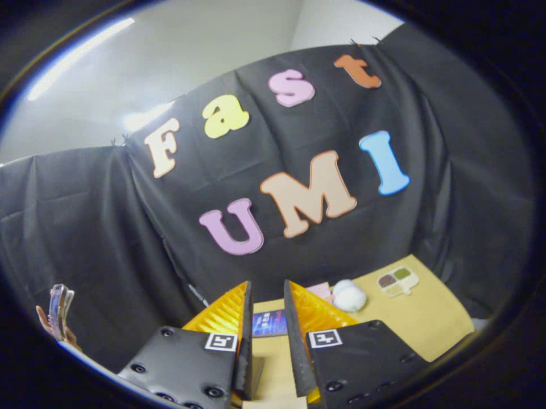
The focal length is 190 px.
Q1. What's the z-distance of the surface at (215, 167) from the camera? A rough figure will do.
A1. 32 inches.

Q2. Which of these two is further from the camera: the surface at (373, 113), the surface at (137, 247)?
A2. The surface at (137, 247).

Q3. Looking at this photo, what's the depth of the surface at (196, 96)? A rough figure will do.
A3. 31 inches.

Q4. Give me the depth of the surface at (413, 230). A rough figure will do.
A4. 27 inches.

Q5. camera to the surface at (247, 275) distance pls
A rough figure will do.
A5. 36 inches.

